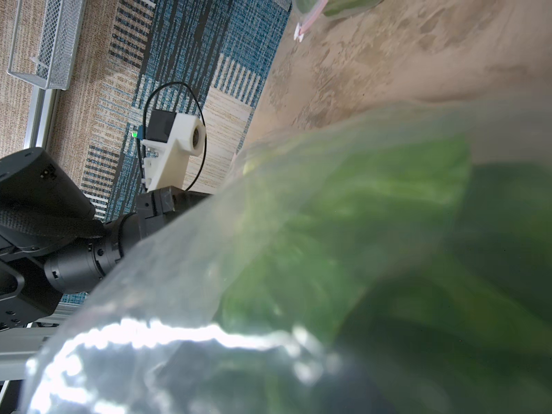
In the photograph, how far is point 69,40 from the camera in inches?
15.72

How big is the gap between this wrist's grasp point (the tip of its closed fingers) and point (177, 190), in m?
0.136

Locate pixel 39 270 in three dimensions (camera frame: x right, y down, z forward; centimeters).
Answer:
(-20.6, 5.1, 19.0)

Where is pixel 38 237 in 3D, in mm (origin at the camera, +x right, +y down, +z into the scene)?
(-179, 21, 164)

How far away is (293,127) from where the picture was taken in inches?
12.30

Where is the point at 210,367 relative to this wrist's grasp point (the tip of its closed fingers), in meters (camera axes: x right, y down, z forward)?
(-0.024, 0.017, 0.007)

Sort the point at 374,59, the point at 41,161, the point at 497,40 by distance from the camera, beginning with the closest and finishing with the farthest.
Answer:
the point at 497,40 < the point at 41,161 < the point at 374,59

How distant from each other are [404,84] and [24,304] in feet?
1.125

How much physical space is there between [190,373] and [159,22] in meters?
0.605

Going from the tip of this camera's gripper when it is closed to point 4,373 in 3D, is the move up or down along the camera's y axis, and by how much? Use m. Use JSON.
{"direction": "down", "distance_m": 0.144}

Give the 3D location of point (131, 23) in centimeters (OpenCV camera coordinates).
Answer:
(-29.4, -34.6, 45.0)

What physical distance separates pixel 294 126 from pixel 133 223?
0.724ft

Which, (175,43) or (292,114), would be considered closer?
(292,114)

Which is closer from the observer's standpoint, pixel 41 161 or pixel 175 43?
pixel 41 161

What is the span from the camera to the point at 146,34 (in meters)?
0.464

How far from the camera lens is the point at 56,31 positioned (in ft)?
1.283

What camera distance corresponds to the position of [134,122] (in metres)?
0.514

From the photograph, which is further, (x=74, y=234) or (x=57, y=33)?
(x=57, y=33)

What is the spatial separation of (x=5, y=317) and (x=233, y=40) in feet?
1.867

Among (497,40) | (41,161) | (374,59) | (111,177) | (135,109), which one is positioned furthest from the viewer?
(111,177)

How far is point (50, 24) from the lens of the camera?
0.388 metres

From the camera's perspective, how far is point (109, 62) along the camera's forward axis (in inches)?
18.15

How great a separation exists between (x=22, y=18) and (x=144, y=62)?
202 mm

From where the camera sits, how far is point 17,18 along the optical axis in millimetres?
391

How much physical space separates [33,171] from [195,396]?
0.614 ft

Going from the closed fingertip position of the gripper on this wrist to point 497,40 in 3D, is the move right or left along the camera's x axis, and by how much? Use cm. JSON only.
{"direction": "right", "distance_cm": 11.8}

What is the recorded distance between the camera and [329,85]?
10.26 inches
